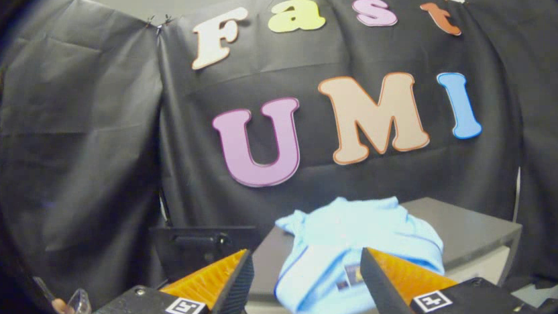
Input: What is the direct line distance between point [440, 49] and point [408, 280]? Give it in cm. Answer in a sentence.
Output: That's roughly 90.6 centimeters.
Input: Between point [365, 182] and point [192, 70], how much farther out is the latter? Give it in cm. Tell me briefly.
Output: Something like 10.4 centimeters.
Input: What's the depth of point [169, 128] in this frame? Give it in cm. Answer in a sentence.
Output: I'd say 71.4 centimeters.
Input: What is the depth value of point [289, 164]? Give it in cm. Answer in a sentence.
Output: That's 66.1 centimeters.
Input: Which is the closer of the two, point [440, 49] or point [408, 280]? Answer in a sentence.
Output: I'd say point [408, 280].
